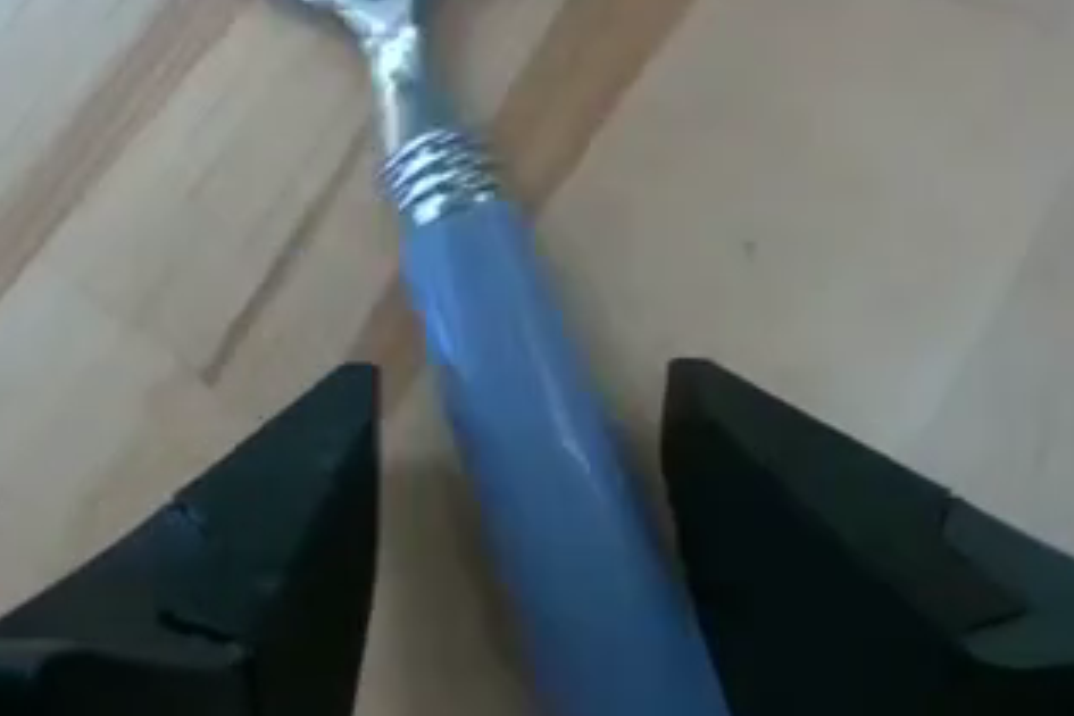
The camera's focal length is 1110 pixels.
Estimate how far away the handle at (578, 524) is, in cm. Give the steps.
Real size ≈ 1.3 cm
Opposite edges: (495, 554), (640, 503)
Size in the image = √((640 − 495)² + (554 − 503)²) = 154 px
Depth = focal length × real size / size in the image = 1110 × 1.3 / 154 = 9.4 cm
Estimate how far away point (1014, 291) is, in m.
0.104
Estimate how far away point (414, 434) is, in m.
0.106
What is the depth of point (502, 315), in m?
0.097
